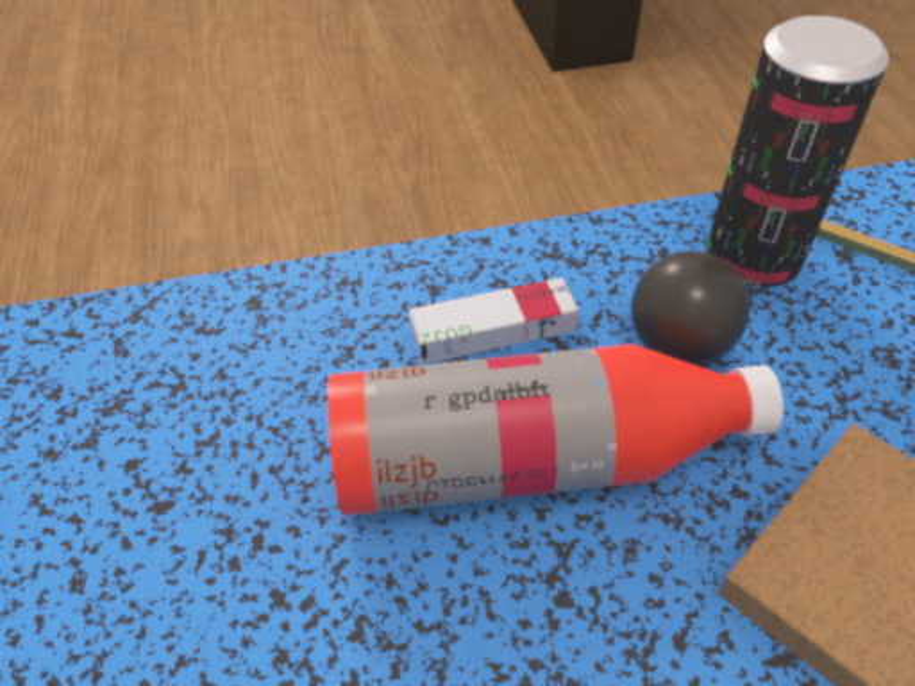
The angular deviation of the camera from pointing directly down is 41 degrees.
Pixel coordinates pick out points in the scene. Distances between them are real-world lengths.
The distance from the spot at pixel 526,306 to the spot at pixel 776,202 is 13 cm.
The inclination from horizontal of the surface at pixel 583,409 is 28 degrees.
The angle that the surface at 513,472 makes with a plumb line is 16 degrees.
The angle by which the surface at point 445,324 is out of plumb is 90 degrees.
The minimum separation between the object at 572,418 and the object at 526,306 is 4 cm.
